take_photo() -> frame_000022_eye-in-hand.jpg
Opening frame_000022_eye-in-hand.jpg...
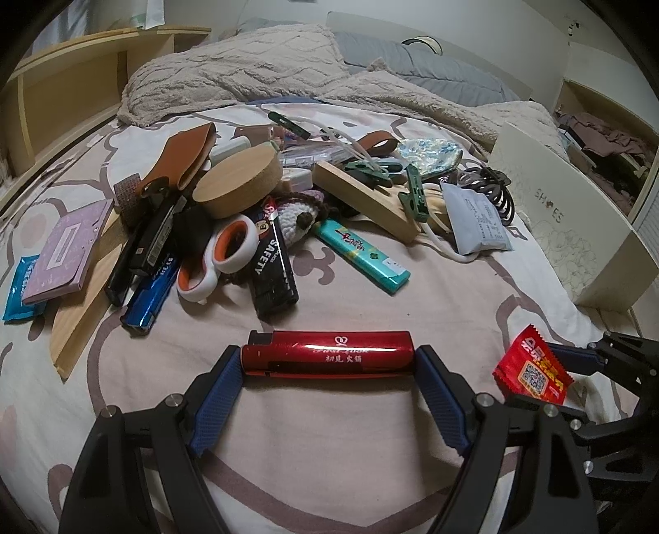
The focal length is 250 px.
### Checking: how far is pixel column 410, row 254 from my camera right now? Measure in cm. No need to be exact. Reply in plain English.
18 centimetres, roughly.

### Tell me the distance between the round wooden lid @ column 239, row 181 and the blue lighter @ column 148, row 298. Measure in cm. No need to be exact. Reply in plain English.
Just about 9 centimetres.

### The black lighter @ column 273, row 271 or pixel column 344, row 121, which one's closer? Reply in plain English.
Looks like the black lighter @ column 273, row 271.

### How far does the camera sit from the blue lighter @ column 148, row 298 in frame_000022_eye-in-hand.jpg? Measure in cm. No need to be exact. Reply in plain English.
That's 12 centimetres.

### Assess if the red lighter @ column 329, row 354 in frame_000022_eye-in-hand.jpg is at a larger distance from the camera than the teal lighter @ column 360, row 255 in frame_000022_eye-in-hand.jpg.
no

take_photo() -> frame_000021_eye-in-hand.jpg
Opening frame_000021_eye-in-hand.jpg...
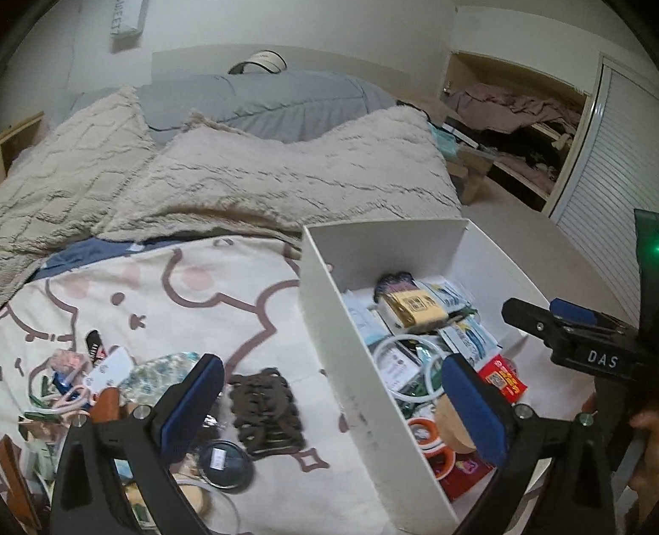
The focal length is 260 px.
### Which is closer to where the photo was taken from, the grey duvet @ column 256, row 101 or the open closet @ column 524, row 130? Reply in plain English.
Closer: the grey duvet

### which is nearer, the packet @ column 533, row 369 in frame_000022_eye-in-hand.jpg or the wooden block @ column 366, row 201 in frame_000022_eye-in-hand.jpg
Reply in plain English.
The packet is closer to the camera.

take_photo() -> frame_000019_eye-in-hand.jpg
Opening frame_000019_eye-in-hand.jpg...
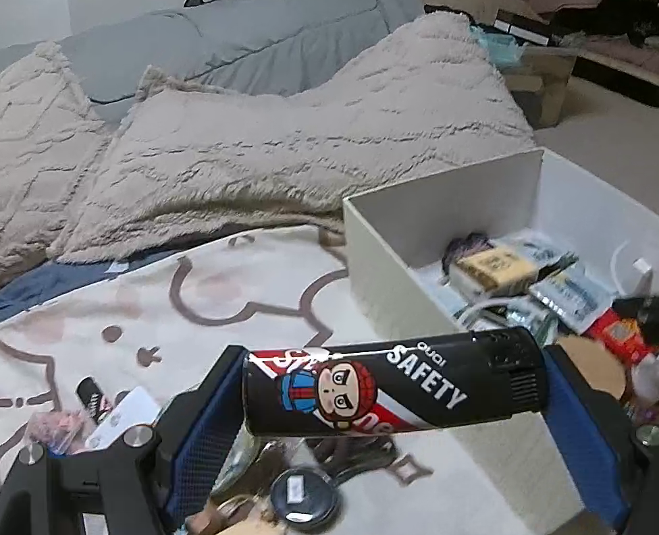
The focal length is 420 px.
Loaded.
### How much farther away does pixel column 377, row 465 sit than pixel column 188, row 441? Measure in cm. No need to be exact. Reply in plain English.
Around 21 centimetres, I think.

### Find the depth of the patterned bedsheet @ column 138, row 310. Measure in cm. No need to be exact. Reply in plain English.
It's about 41 centimetres away.

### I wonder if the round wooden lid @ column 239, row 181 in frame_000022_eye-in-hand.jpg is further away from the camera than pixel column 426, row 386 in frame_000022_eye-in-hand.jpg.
yes

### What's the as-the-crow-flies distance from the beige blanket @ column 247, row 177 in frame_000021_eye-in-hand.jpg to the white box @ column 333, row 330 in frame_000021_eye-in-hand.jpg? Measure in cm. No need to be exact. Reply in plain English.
I get 32 centimetres.

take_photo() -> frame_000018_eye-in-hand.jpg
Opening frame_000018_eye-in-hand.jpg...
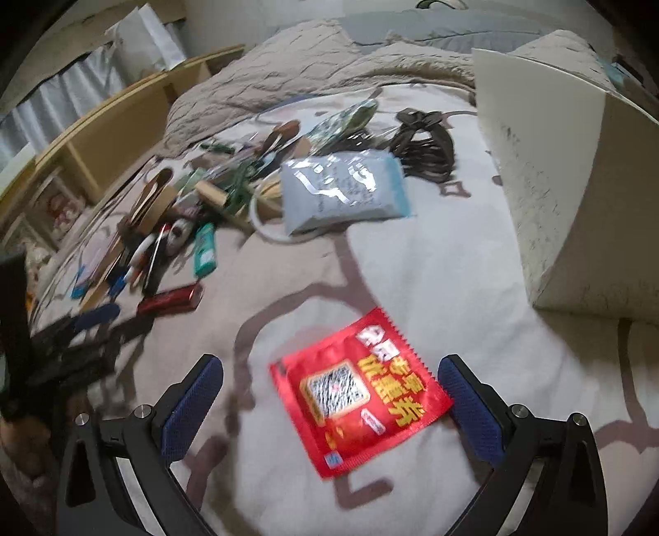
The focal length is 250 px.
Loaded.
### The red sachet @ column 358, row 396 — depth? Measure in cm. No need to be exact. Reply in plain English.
I'd say 11 centimetres.

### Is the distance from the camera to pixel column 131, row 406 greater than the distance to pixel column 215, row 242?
no

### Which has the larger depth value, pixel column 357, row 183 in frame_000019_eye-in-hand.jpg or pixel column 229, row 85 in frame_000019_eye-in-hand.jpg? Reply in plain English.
It's pixel column 229, row 85 in frame_000019_eye-in-hand.jpg.

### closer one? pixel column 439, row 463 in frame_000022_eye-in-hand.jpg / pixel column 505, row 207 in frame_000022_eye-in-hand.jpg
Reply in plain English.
Pixel column 439, row 463 in frame_000022_eye-in-hand.jpg is nearer.

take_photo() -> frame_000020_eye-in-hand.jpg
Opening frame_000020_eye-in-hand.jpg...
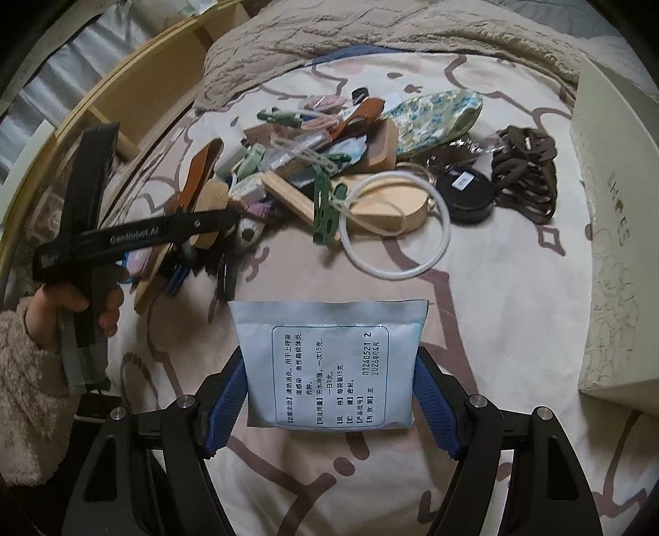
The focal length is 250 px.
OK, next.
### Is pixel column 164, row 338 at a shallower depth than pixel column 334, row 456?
no

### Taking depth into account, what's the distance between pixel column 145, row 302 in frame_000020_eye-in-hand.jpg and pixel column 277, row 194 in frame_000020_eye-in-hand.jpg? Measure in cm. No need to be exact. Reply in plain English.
They're about 21 centimetres apart.

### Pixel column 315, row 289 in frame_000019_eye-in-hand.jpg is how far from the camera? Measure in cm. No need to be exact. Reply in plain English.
Roughly 43 centimetres from the viewpoint.

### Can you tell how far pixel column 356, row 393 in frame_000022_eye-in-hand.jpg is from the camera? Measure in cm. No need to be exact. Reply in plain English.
11 centimetres from the camera.

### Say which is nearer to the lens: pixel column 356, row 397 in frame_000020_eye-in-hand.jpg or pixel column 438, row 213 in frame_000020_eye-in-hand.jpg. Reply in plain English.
Going with pixel column 356, row 397 in frame_000020_eye-in-hand.jpg.

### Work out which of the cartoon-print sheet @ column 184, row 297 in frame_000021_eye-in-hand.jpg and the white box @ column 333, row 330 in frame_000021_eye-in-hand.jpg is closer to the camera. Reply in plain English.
The white box, by the look of it.

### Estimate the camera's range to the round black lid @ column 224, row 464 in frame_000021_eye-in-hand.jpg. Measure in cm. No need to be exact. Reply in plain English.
16 centimetres or so.

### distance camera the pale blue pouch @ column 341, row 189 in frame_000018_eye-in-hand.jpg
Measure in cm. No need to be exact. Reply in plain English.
Roughly 18 centimetres.

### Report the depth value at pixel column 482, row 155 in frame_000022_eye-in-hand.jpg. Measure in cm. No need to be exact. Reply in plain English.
Pixel column 482, row 155 in frame_000022_eye-in-hand.jpg sits about 41 centimetres away.

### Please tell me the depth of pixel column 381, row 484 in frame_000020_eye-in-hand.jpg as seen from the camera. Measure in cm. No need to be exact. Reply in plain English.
Roughly 12 centimetres.

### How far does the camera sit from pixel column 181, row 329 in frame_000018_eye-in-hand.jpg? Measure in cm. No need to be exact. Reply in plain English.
Its depth is about 16 centimetres.

